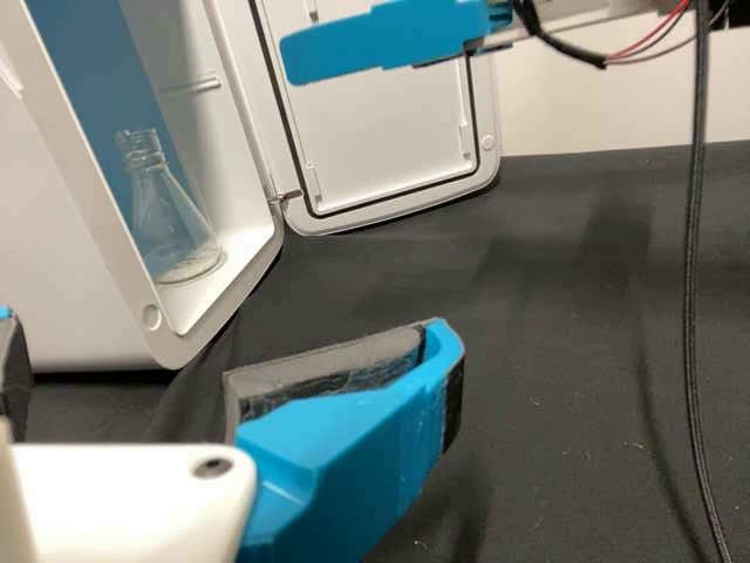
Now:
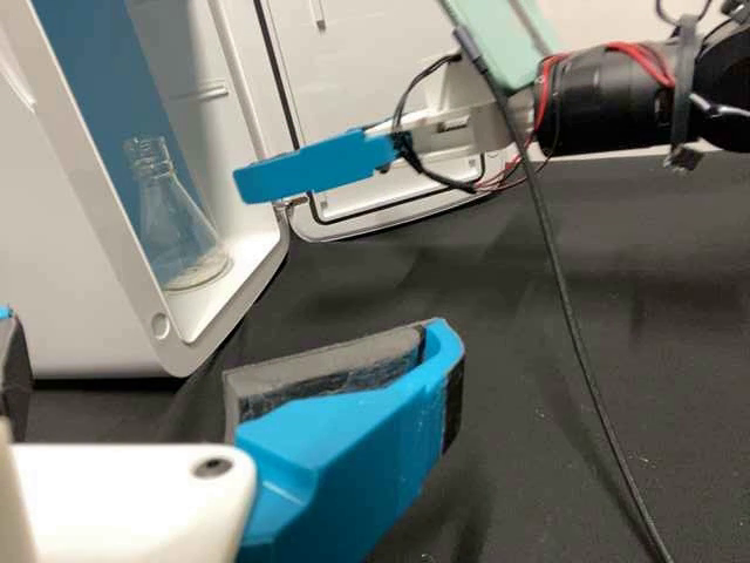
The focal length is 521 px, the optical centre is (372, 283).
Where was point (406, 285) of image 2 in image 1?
[400, 277]
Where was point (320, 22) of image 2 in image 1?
[313, 13]
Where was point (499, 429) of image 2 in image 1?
[494, 418]
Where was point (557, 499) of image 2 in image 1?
[551, 485]
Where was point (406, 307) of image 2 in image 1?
[400, 299]
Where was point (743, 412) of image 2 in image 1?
[738, 398]
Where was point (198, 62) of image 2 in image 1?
[190, 54]
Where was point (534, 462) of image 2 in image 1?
[529, 450]
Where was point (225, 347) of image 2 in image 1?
[218, 340]
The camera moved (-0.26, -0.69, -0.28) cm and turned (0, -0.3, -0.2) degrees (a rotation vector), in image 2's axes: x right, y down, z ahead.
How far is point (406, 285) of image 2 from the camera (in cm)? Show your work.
In image 1: (400, 277)
Lens distortion: small
Corrected for the turn = (400, 277) rotated by (0, 0.3, 0.2) degrees = (403, 277)
Shift in y = 277 − 285 = -8 px, too small to triangulate
Depth by eye ≈ 49.0 cm
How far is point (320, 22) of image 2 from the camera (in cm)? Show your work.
In image 1: (313, 13)
Lens distortion: small
Corrected for the turn = (313, 13) rotated by (0, 0.3, 0.2) degrees = (317, 13)
Shift in y = 13 − 22 = -9 px, too small to triangulate
Depth by eye ≈ 52.1 cm
